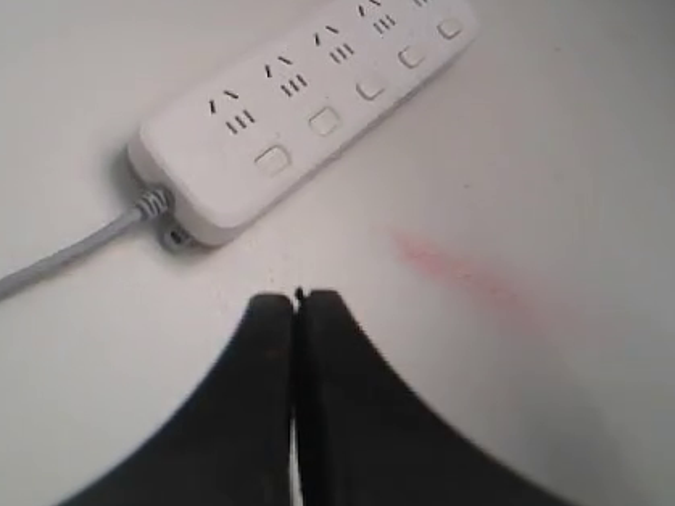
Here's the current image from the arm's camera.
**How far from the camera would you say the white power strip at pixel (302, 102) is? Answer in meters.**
~0.421 meters

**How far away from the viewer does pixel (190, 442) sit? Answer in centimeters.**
~7.7 centimeters

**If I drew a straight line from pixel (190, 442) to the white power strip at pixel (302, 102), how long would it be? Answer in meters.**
~0.358 meters

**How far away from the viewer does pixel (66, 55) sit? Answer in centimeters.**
~39.2 centimeters

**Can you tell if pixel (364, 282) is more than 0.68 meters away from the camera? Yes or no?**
No

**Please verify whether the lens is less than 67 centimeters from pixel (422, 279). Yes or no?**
Yes

